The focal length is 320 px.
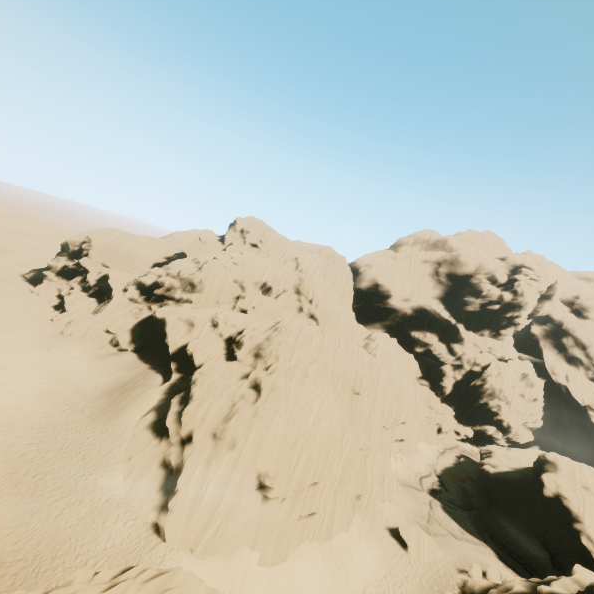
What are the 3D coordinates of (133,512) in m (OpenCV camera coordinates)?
(-11.31, 14.90, 22.41)

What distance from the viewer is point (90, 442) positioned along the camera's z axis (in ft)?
88.5

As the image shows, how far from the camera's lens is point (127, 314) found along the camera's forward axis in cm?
5081

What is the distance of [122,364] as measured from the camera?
135 ft

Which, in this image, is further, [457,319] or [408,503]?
[457,319]

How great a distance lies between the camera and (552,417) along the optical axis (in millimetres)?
65698

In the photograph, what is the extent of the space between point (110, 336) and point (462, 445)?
64396 millimetres

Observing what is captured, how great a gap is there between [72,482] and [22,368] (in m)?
16.5

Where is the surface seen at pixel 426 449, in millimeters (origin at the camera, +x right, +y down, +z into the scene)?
(21232, 24971, 53174)

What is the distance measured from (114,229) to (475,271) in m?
79.5

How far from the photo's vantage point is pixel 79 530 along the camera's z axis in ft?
66.9

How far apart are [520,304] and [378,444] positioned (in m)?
41.5

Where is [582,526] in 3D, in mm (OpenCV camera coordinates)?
(28827, 23150, 33019)

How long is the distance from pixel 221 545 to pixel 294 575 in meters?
6.03

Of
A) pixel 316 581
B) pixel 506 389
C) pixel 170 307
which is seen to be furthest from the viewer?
pixel 506 389

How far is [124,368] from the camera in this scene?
40.0 metres

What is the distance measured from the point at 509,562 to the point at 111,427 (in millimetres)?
42719

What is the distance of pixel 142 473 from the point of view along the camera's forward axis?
25.3 meters

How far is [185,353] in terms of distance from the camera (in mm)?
39361

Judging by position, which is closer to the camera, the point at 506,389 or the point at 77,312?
the point at 77,312

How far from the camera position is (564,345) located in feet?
239

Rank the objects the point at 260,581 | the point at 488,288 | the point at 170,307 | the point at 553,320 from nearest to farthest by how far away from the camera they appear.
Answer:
1. the point at 260,581
2. the point at 170,307
3. the point at 488,288
4. the point at 553,320

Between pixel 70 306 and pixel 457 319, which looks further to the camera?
pixel 457 319
